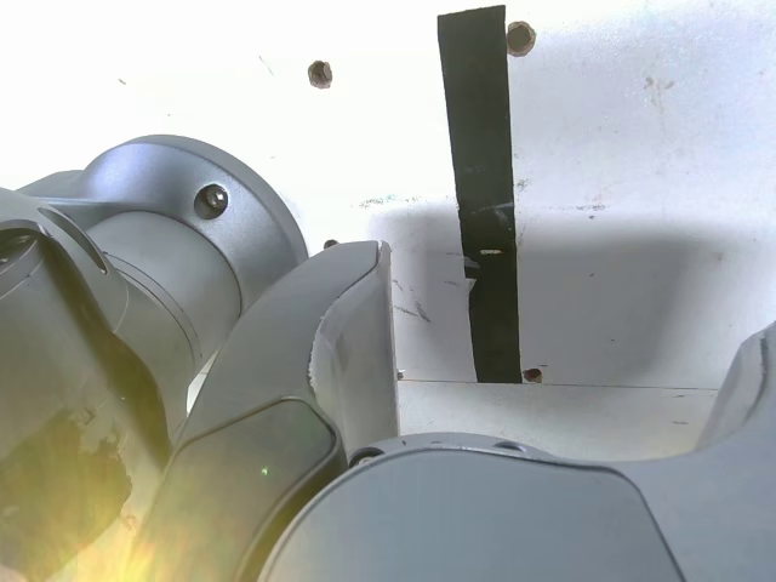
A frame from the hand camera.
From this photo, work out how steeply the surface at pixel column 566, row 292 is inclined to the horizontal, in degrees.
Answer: 0 degrees.
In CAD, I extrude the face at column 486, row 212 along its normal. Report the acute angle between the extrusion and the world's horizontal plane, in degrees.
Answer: 90 degrees.
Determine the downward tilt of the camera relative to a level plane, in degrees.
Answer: 54 degrees.
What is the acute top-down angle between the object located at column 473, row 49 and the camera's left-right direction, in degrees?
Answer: 80 degrees.
